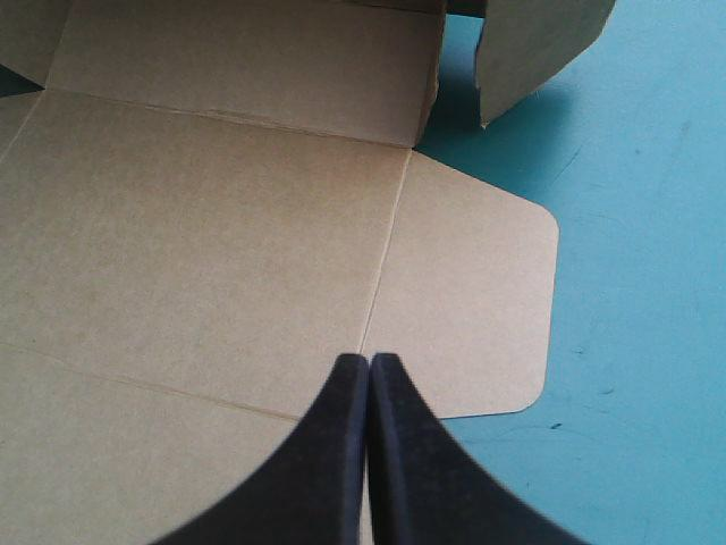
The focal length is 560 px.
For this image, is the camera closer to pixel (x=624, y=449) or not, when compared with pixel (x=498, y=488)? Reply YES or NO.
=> NO.
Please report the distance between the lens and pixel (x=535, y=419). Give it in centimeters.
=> Roughly 28.6 cm.
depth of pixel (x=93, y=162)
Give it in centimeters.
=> Roughly 37.9 cm.
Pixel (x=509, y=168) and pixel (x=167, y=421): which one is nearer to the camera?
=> Pixel (x=167, y=421).
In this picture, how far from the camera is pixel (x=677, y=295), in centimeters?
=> Roughly 31.1 cm.
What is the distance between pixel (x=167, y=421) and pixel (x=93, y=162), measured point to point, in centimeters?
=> Roughly 18.6 cm.
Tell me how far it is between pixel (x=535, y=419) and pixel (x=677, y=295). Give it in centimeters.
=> Roughly 10.8 cm.
